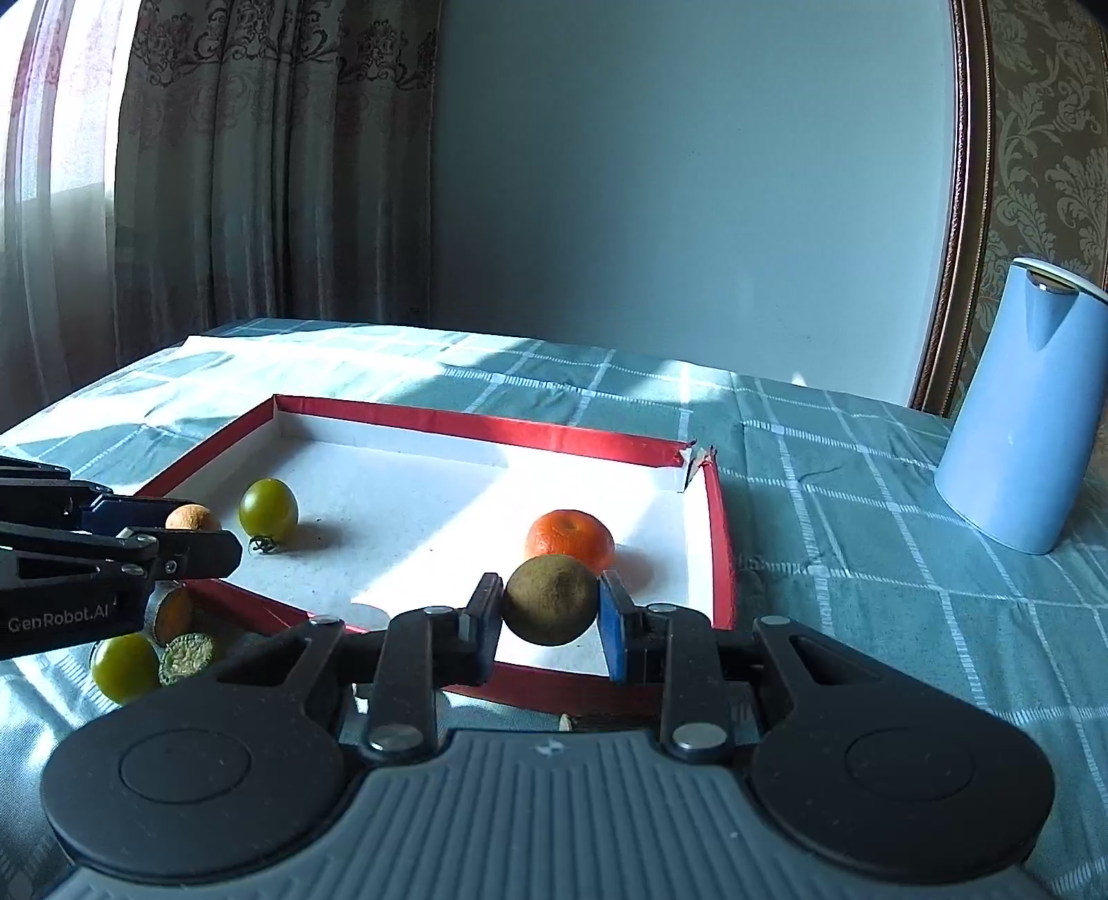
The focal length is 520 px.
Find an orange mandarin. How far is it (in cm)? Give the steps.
Location: (572, 534)
Opposite edges: (529, 529), (614, 547)
Span in pixels = sqrt((614 - 529)^2 + (547 - 529)^2) = 87 px
Physical span ≈ 4.2 cm
Distance from the camera = focal length * physical span / span in pixels = 520 * 4.2 / 87 = 25.1 cm
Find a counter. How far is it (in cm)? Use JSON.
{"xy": [866, 554], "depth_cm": 28.5}
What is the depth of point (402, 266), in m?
1.283
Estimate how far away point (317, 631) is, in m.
0.082
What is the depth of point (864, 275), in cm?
82.6
